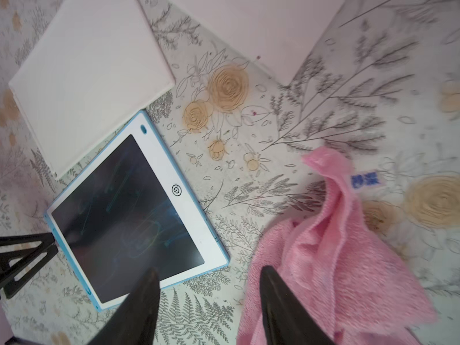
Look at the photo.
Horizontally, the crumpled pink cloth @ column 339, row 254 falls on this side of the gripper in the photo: right
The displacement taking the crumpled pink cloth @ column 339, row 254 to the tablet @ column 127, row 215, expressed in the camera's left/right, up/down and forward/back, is 20.3 centimeters to the left, 0.9 centimeters up and 9.0 centimeters forward.
